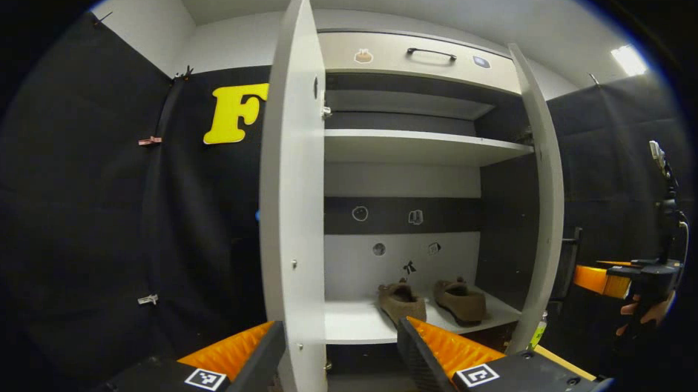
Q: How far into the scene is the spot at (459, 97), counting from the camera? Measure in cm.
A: roughly 50.5 cm
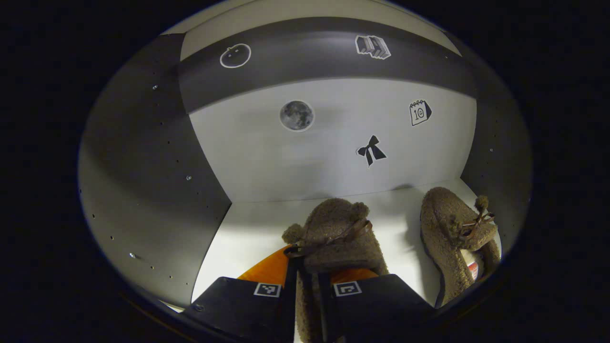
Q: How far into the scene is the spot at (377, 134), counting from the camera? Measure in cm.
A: roughly 17.5 cm
